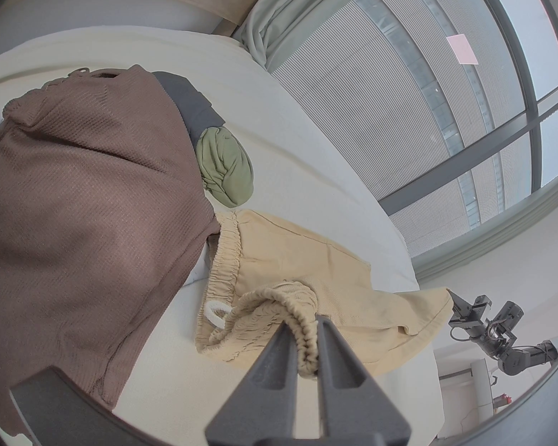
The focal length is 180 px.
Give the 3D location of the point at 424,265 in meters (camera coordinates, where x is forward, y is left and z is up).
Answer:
(1.510, -1.462, -0.444)

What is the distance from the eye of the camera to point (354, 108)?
0.99 metres

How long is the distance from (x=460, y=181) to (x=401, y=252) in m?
0.81

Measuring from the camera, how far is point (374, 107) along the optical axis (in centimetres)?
95.4

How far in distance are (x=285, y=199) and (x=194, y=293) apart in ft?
0.83

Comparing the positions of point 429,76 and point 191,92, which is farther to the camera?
point 429,76

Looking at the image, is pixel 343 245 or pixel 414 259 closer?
pixel 343 245

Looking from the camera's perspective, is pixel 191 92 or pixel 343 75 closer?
pixel 191 92

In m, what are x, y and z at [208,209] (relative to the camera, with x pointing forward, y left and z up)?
(0.204, 0.080, 0.015)

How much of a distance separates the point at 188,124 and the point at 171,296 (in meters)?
0.21

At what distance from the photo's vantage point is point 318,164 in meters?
0.60

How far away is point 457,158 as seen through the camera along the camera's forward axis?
967 millimetres

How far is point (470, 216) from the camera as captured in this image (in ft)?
3.82

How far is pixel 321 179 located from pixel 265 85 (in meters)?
0.50

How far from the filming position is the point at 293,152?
1.673 ft

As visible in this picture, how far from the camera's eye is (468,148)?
914 millimetres

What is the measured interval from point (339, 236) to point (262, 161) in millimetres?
272

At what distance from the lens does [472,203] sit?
1.09 meters

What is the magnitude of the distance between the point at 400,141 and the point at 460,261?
4.827 feet

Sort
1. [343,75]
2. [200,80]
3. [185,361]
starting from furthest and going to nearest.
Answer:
[343,75] → [200,80] → [185,361]

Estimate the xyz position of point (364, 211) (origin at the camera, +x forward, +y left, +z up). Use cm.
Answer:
(78.8, -39.0, 5.1)

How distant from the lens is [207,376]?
14.6 cm

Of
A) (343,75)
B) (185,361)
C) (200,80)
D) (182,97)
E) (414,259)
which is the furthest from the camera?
(414,259)
